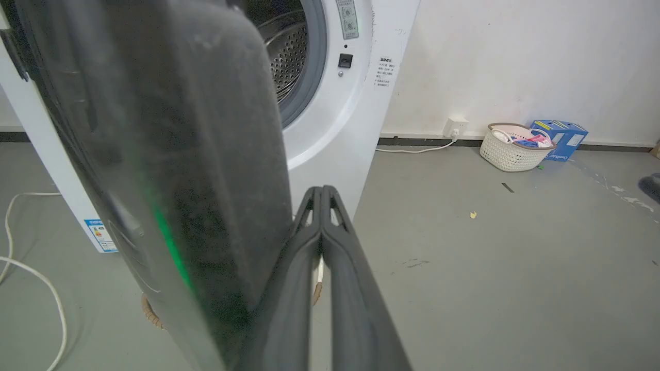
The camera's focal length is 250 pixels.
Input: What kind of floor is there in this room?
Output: It is a smooth, plain grey-green floor with a few small marks and bits of debris on it.
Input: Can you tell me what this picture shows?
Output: A robot's closed dark gripper points into a room with a white front-loading washing machine, partly hidden by a large dark object, while a light-coloured basket and a blue box sit on the grey floor by a white wall.
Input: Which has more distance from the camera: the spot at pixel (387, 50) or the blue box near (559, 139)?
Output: The blue box near (559, 139)
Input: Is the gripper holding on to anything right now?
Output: No, its dark fingers are closed together with nothing visible between them.
